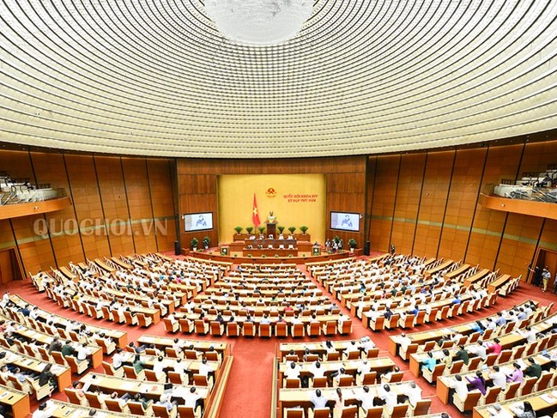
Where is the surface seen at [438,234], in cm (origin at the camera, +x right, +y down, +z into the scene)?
(1098, 177, 2061)

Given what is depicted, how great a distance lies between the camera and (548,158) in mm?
15445

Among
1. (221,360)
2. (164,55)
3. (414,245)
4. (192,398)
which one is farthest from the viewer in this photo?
(414,245)

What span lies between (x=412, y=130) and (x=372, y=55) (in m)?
7.33

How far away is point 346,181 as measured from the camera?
2358cm

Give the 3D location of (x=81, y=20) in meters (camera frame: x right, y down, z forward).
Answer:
(-5.20, -5.00, 7.70)

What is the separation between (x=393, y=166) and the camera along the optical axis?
76.9ft

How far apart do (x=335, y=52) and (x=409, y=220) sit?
609 inches

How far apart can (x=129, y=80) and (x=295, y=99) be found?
7.27 meters

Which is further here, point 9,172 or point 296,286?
point 9,172

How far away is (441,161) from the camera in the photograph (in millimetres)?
20693

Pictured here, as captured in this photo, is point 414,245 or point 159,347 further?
point 414,245

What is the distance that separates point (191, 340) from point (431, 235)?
17.9 meters

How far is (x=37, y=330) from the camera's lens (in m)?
9.65

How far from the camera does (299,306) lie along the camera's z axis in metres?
11.5

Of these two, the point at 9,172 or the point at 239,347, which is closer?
the point at 239,347

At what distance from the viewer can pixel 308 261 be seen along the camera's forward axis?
2088cm

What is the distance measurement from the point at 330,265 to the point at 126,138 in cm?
1435

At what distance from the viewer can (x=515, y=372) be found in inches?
270

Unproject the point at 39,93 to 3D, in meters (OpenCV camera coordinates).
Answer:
(-8.86, -4.29, 10.73)

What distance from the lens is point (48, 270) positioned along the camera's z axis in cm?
1754

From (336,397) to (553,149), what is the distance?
17.0 metres

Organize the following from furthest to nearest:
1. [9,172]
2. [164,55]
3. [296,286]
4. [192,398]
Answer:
1. [9,172]
2. [296,286]
3. [164,55]
4. [192,398]
